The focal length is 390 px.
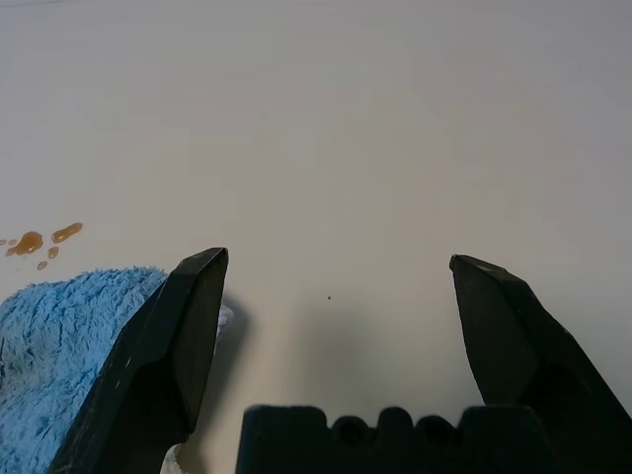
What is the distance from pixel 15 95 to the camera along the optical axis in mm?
377

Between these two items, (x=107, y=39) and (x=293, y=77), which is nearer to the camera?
(x=293, y=77)

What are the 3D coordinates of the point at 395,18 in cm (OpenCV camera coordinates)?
(7.5, -19.3, 33.9)

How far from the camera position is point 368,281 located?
0.19 meters

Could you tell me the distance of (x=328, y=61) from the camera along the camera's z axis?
1.035 feet

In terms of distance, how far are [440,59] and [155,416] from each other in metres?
0.30

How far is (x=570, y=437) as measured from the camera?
0.232 ft

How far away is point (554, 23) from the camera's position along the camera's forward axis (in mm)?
296

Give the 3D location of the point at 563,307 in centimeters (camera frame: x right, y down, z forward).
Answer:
(11.3, 3.1, 17.1)

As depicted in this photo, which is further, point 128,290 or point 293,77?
point 293,77

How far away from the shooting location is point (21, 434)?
0.476 ft

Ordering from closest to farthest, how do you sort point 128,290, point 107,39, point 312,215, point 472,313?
point 472,313, point 128,290, point 312,215, point 107,39

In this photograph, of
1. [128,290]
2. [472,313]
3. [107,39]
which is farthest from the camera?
[107,39]

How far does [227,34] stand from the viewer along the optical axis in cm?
37.2

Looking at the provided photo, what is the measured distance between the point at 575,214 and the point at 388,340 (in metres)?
0.12

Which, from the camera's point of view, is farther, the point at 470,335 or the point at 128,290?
the point at 128,290

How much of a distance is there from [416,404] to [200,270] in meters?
0.11

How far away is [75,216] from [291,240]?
0.15 m

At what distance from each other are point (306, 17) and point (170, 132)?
0.18m

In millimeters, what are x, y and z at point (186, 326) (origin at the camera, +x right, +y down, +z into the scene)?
(-27, 19, 83)

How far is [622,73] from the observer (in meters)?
0.25

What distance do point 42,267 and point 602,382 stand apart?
0.900 ft

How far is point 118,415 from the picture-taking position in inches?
2.46
